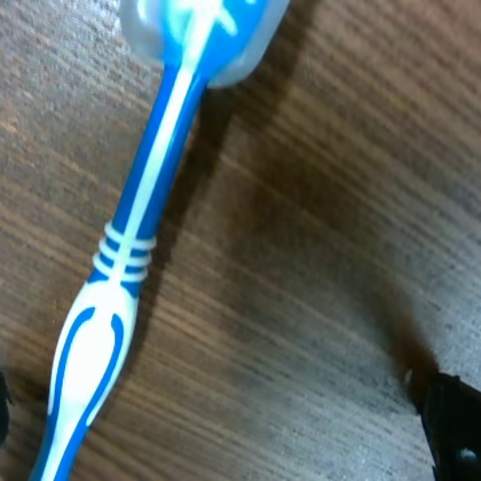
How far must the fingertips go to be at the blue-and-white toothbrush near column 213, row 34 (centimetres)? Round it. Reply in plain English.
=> 7 cm away.
